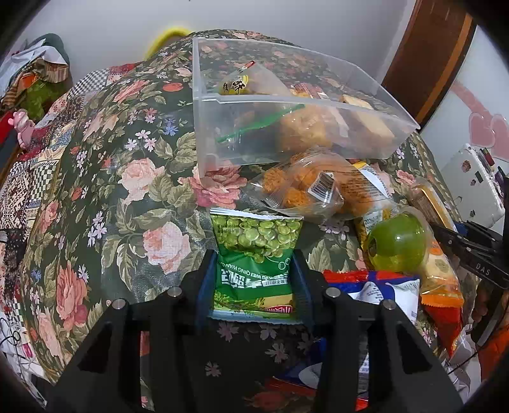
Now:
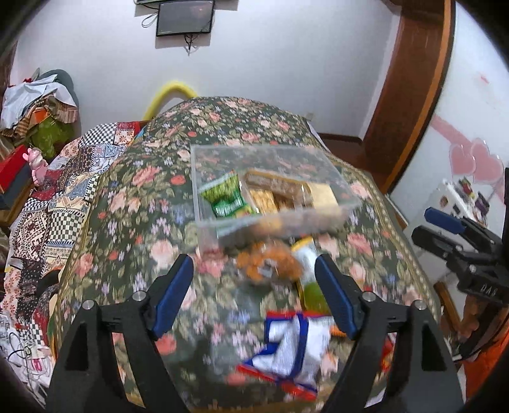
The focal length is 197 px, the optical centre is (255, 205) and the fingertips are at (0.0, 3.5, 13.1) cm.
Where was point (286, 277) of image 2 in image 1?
[348, 208]
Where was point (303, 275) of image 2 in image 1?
[371, 207]
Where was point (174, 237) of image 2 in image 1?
[160, 153]
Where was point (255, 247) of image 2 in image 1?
[296, 158]
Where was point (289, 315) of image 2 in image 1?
[357, 278]
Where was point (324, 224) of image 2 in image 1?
[374, 147]
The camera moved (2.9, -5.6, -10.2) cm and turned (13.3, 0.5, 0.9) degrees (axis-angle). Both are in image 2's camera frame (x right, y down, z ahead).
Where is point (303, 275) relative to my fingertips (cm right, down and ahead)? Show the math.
Match in image 1: (371, 207)
Lens distortion: too large to triangulate
Estimated depth ≈ 23.3 cm
Right of the camera ≈ 6.1 cm
Down from the camera ≈ 9.0 cm
From the fingertips = (right, down, depth) - fingertips = (6.1, 9.0, 23.3) - (0.0, 3.5, 13.1) = (6.1, 5.5, 10.2) cm
If I closed now, would that point be between the fingertips? no
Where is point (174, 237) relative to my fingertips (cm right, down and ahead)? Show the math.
Match in image 1: (160, 153)
Lens distortion: too large to triangulate
Estimated depth ≈ 27.4 cm
Right of the camera ≈ -12.0 cm
Down from the camera ≈ 4.8 cm
From the fingertips = (right, down, depth) - fingertips = (-12.0, 4.8, 27.4) - (0.0, 3.5, 13.1) = (-12.0, 1.3, 14.3) cm
If I closed now, would that point be between the fingertips? no
